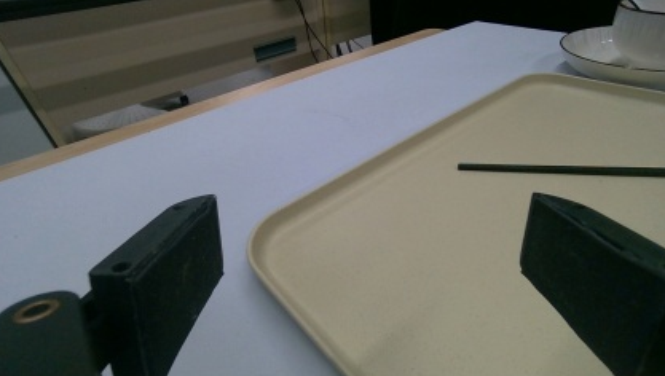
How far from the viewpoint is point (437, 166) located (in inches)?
10.53

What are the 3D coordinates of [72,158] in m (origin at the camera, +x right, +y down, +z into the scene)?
(-0.256, -0.029, 0.339)

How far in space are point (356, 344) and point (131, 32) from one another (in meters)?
1.353

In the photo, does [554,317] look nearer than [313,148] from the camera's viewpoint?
Yes

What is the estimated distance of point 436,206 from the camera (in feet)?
0.756

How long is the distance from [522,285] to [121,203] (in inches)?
11.00

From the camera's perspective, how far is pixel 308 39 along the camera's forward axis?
149.5 cm

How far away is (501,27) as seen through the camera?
58.7cm

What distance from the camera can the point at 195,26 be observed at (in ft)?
4.101

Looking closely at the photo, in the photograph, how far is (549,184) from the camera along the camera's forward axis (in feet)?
0.781

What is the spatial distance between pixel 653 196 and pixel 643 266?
0.708 feet

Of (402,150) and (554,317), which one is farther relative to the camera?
(402,150)

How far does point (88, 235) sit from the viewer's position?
241 mm

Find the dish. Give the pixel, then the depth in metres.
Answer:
(602, 66), 0.334 metres

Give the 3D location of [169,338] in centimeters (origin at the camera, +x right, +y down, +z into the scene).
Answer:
(-3.3, 3.1, 7.0)

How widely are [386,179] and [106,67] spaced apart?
4.183 ft

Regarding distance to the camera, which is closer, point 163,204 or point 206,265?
point 206,265

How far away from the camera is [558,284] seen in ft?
0.276
